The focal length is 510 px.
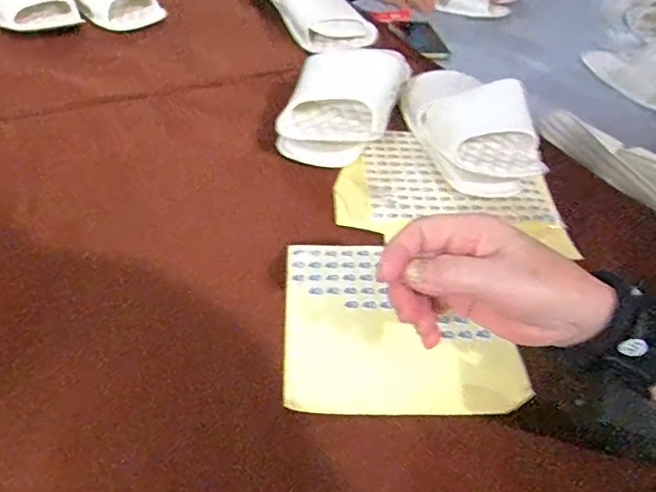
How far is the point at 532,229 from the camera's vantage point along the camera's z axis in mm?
483

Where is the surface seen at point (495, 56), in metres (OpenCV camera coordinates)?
(0.327, -0.370, 1.003)

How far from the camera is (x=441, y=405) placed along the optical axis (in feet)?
1.143

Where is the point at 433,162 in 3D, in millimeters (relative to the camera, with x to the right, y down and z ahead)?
(111, -87, 538)

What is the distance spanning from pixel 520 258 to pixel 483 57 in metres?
0.858

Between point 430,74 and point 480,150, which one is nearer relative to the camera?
point 480,150

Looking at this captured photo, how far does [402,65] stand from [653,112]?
50.4 cm

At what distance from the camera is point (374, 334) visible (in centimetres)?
38.5

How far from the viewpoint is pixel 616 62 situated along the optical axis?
3.279 feet

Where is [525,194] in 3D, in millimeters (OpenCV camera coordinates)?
(196, -52, 509)

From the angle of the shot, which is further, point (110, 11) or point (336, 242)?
point (110, 11)

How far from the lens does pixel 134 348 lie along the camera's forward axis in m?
0.404

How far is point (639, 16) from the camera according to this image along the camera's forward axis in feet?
3.685

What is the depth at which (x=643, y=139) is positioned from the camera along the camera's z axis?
3.142 ft

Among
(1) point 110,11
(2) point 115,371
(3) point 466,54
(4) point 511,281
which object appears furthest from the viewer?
(3) point 466,54

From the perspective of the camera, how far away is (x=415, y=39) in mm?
1062

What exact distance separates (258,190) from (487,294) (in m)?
0.277

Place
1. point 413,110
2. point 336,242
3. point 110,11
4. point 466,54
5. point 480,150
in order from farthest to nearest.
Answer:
point 466,54 → point 110,11 → point 413,110 → point 480,150 → point 336,242

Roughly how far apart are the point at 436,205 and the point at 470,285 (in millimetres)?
214

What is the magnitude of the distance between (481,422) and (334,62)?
1.289 ft

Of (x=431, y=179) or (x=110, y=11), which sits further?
(x=110, y=11)

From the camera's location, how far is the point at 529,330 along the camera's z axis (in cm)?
30.7

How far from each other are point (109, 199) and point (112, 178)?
3.8 centimetres
